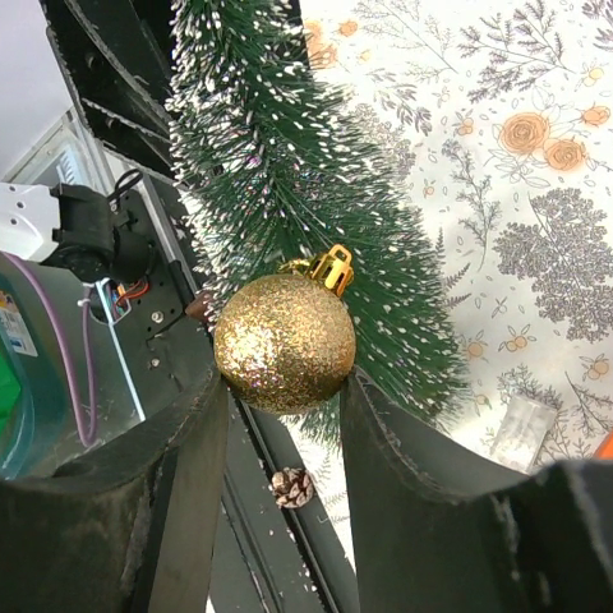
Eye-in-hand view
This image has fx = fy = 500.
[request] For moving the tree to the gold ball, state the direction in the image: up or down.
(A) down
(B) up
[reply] A
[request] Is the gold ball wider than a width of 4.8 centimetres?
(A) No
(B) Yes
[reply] A
